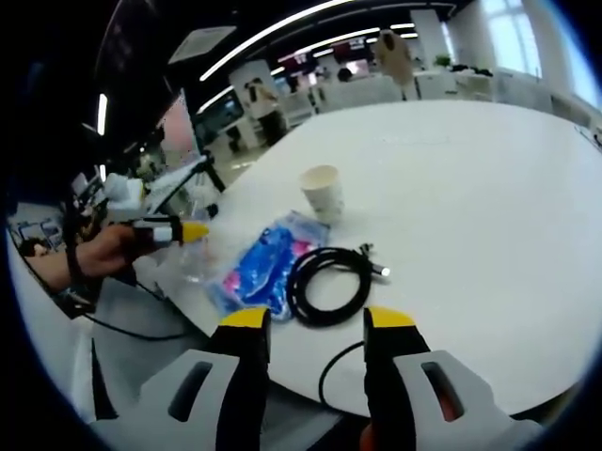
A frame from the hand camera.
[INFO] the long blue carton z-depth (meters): not in frame
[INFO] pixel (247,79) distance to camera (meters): 3.249
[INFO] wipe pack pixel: (259,268)
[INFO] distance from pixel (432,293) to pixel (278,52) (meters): 4.255
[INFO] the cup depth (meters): 0.280
